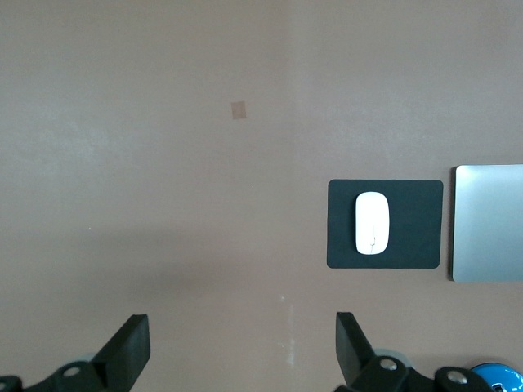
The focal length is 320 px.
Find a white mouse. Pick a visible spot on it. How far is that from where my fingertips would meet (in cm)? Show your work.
Where the fingertips would meet: pixel (244, 319), depth ≈ 16.4 cm
White mouse: pixel (373, 220), depth ≈ 56.3 cm
Ahead = object depth − fingertip depth = 56.3 − 16.4 = 39.9 cm
Right of the fingertips ≈ 20.4 cm
Down from the fingertips ≈ -2.4 cm
Distance = √(ahead² + right² + down²) = √(39.9² + 20.4² + (-2.4)²) = 44.9 cm
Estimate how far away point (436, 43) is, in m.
0.539
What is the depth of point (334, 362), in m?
0.602
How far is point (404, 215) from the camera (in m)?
0.571
